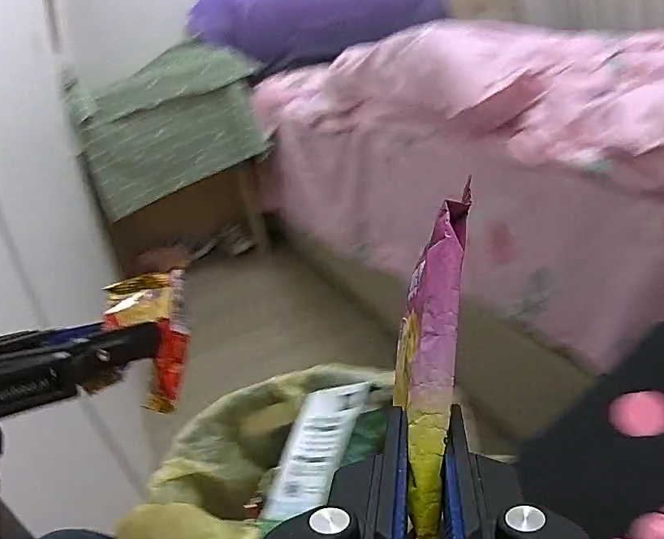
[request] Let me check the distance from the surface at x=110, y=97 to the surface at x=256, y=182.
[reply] roughly 0.66 m
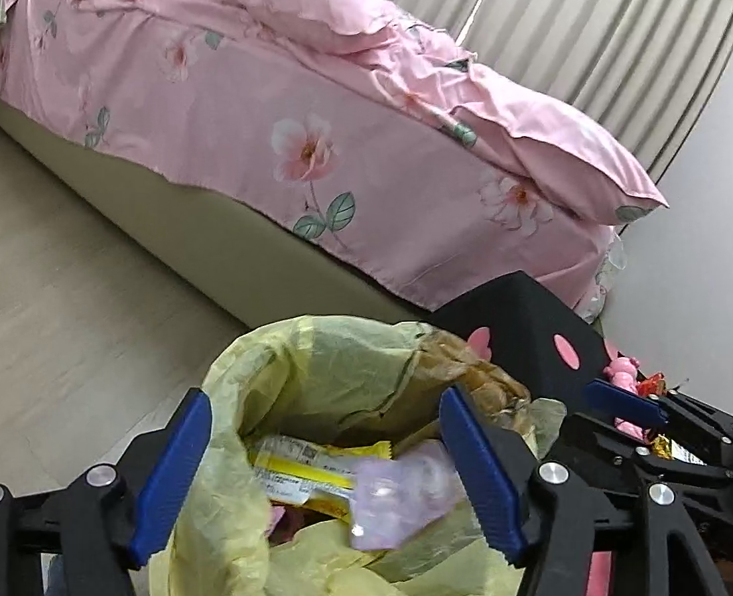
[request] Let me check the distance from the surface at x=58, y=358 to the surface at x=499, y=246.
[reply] roughly 0.80 m
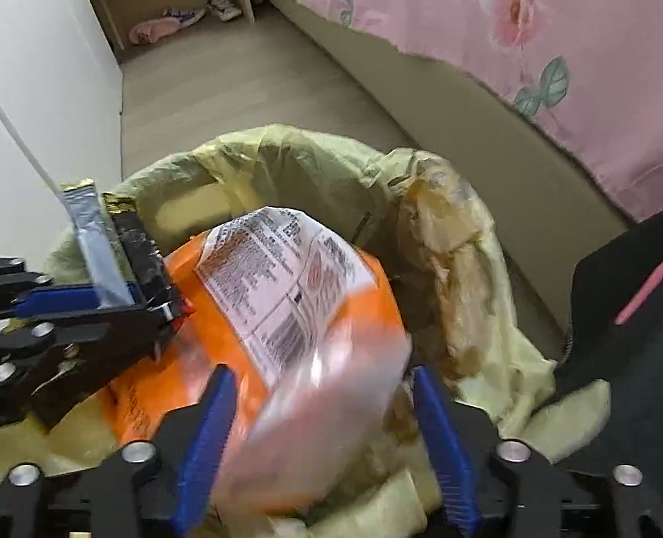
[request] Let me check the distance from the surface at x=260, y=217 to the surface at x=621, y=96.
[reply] roughly 0.38 m
